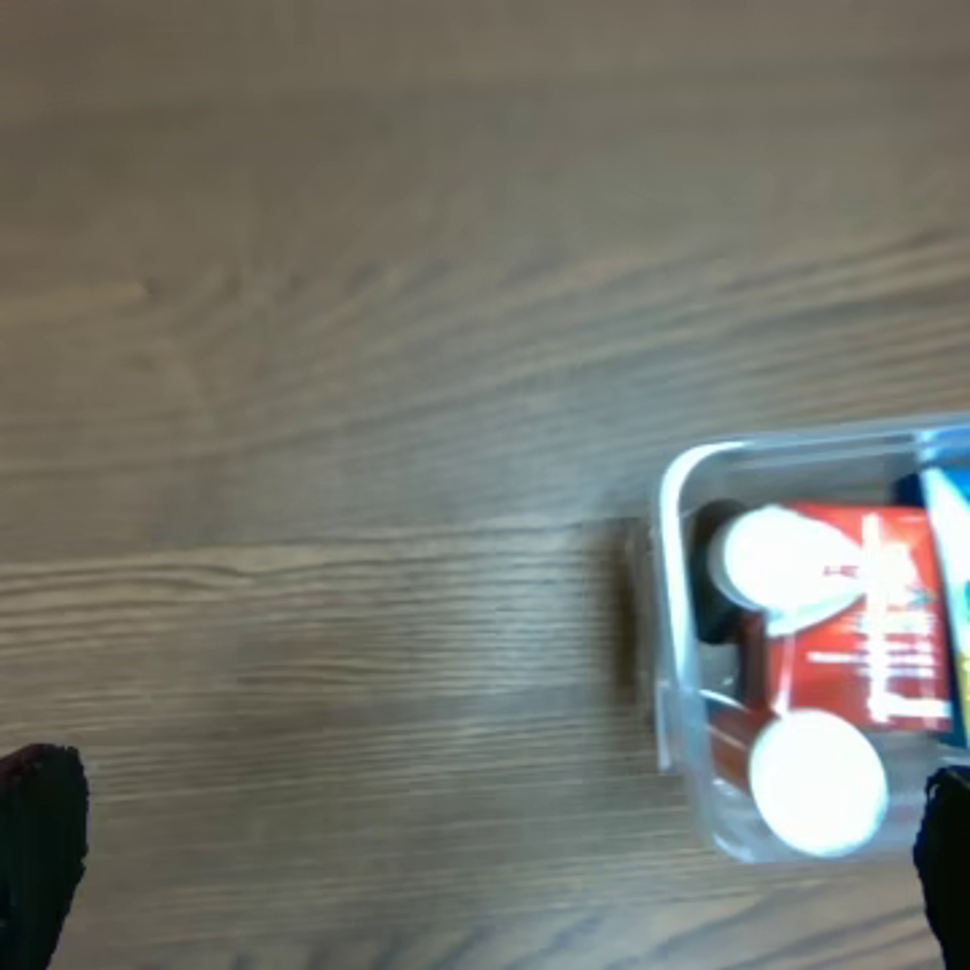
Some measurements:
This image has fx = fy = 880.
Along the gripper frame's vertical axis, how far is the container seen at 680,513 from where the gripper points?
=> down 6 cm
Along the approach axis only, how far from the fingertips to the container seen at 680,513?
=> 18 cm
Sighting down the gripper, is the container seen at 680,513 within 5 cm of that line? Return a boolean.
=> false
